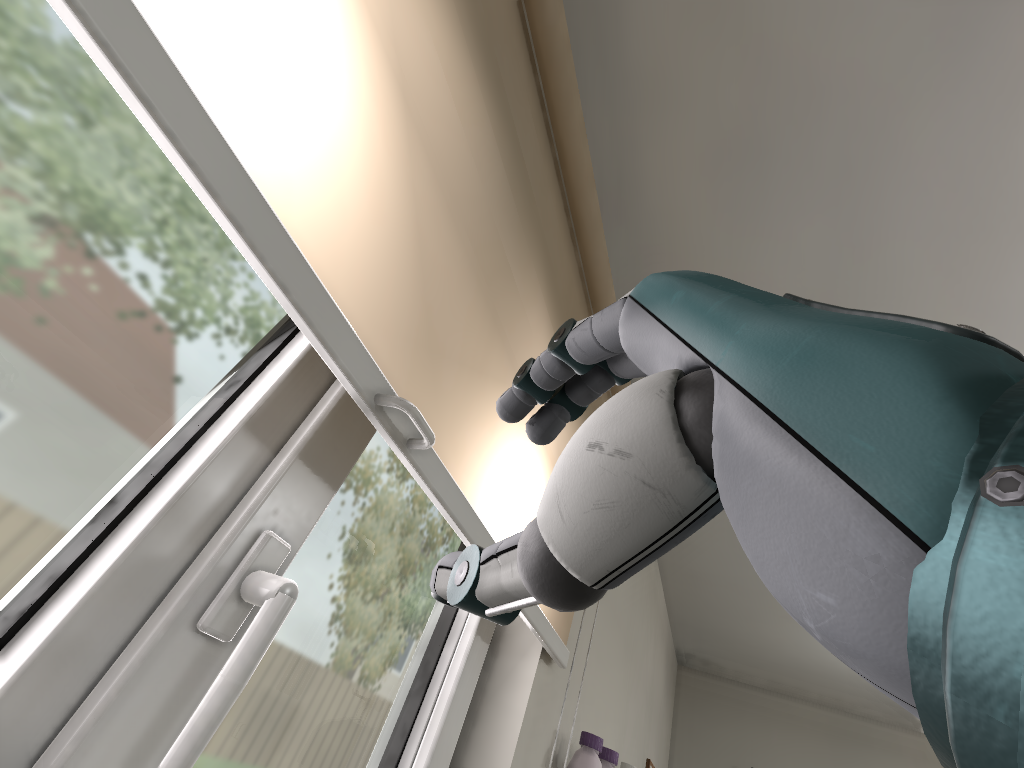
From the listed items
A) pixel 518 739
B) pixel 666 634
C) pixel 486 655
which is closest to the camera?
pixel 518 739

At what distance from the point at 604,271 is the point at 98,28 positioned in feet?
2.093

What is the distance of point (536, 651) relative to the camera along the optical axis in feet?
2.239

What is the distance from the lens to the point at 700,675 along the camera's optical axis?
2.524 meters

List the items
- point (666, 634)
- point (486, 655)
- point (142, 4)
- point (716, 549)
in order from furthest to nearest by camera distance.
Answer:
1. point (666, 634)
2. point (716, 549)
3. point (486, 655)
4. point (142, 4)

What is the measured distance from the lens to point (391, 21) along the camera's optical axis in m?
0.329

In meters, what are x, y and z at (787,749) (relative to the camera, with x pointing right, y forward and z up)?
(1.321, 2.220, -1.752)

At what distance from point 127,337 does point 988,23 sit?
89.52 inches

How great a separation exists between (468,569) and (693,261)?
0.822 m

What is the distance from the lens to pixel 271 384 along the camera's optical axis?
37.0cm

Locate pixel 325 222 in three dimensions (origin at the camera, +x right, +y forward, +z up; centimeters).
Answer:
(-11.3, 28.1, 9.8)

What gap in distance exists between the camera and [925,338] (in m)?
0.060

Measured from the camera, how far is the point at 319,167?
276 mm

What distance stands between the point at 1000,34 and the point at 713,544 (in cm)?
136.1

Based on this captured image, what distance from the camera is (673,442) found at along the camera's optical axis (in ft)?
0.263

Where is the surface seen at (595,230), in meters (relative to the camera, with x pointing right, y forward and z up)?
(0.124, 0.686, 0.227)

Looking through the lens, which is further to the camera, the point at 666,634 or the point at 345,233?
the point at 666,634

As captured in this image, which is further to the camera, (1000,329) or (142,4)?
(1000,329)

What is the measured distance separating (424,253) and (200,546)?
0.266 m

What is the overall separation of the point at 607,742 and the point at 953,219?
1225mm

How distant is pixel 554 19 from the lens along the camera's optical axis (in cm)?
51.7

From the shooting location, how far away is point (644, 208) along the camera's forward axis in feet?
2.580
